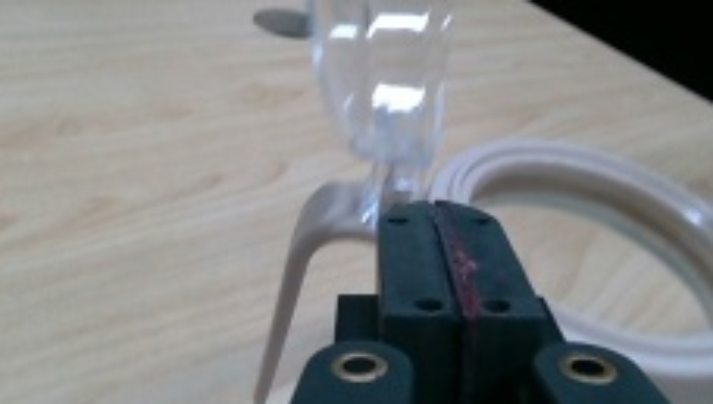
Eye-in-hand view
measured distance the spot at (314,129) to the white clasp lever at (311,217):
21.2cm
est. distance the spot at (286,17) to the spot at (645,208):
34.4cm
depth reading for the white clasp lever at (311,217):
14.4cm
